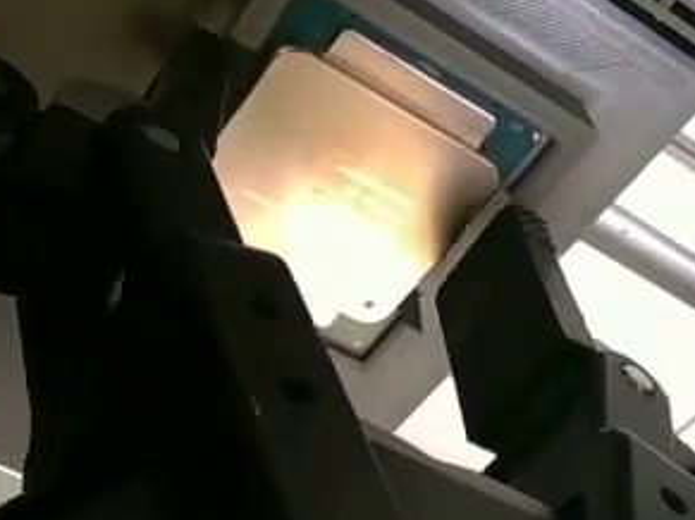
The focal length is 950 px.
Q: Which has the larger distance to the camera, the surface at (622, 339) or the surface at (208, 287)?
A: The surface at (622, 339)
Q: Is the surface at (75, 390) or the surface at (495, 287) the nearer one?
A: The surface at (75, 390)
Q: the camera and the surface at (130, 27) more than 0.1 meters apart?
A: Yes
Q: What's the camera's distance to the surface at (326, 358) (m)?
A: Approximately 0.086 meters
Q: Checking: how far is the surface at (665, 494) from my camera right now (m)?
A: Approximately 0.097 meters
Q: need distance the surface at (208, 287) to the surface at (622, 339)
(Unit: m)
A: Approximately 0.132 meters
